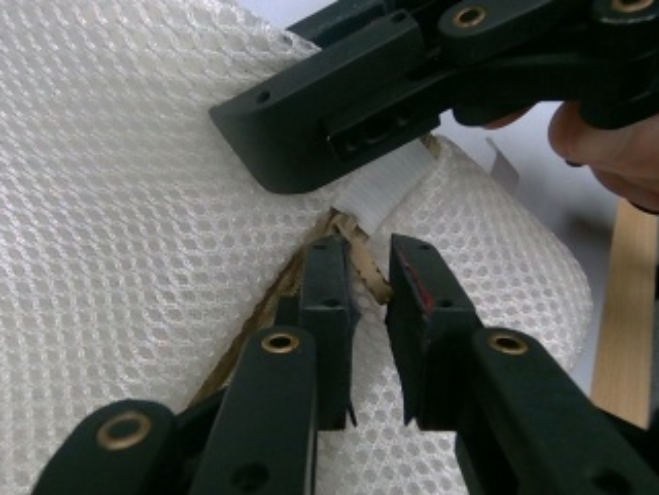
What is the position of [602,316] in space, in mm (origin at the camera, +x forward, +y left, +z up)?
(176, -107, -27)

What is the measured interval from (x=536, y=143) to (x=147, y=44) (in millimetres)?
165

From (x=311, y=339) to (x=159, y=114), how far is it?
7.0 cm

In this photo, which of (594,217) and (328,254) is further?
(594,217)

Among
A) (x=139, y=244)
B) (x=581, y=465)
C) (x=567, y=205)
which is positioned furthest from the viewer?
(x=567, y=205)

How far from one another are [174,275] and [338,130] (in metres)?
0.058

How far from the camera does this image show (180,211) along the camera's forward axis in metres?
0.113

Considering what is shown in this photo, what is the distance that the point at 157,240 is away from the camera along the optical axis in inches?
4.48

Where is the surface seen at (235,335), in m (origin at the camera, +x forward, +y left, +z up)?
(0.105, 0.022, -0.021)

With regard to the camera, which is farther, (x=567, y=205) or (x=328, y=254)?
(x=567, y=205)

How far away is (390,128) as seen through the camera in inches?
3.54

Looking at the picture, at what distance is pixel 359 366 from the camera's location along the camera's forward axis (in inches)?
3.88

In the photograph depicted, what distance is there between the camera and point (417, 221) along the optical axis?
120 millimetres

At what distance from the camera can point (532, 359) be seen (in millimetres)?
63

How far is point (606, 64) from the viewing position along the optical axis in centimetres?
7.8

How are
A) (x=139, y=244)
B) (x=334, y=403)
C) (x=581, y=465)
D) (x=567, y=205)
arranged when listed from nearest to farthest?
(x=581, y=465), (x=334, y=403), (x=139, y=244), (x=567, y=205)

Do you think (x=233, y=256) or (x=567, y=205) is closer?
(x=233, y=256)

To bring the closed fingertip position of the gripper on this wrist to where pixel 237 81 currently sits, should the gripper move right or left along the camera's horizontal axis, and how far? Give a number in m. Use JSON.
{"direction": "left", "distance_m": 0.029}

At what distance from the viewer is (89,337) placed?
0.111m

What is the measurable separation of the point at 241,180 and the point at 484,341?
7.1 centimetres

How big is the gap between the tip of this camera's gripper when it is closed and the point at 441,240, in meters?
0.026

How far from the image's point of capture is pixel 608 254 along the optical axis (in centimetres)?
18.8

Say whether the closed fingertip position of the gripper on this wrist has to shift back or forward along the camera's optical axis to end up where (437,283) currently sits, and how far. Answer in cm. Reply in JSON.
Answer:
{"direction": "back", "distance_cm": 3.3}

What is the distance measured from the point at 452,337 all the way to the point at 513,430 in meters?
0.021

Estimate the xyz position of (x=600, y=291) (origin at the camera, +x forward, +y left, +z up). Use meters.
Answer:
(0.179, -0.108, -0.018)

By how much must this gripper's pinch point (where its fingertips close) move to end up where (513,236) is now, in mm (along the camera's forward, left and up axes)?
(14, -44, 11)
